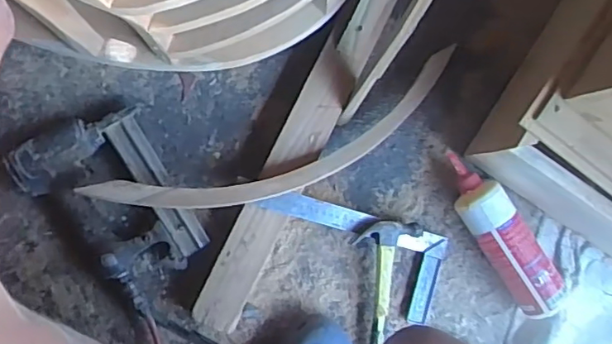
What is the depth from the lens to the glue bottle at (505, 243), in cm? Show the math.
Opposite edges: (446, 150), (555, 313)
True size parallel to the image plane ~ 25.9 cm
Size in the image = sqrt((555 - 446)**2 + (313 - 150)**2) = 196 px
Focal length ~ 570 px
Depth = focal length * true size / size in the image = 570 * 25.9 / 196 = 75.3 cm
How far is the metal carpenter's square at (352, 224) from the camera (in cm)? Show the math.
Opposite edges: (257, 203), (444, 259)
True size parallel to the image plane ~ 26.0 cm
Size in the image = sqrt((444 - 257)**2 + (259 - 203)**2) = 195 px
Depth = focal length * true size / size in the image = 570 * 26.0 / 195 = 76.0 cm
